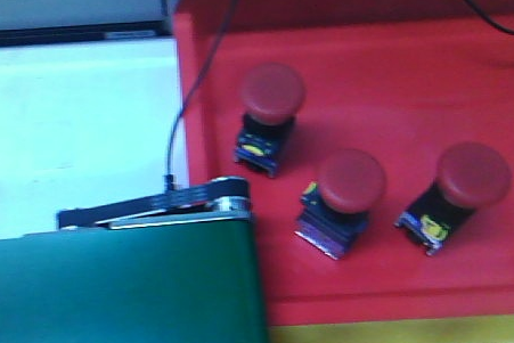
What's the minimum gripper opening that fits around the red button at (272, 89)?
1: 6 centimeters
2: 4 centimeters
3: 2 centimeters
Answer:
2
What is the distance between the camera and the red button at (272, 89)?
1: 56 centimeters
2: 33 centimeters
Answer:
2
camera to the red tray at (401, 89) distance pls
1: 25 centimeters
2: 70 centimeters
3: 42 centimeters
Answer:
3
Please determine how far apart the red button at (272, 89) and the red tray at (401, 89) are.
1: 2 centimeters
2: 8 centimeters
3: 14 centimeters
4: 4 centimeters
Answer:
3
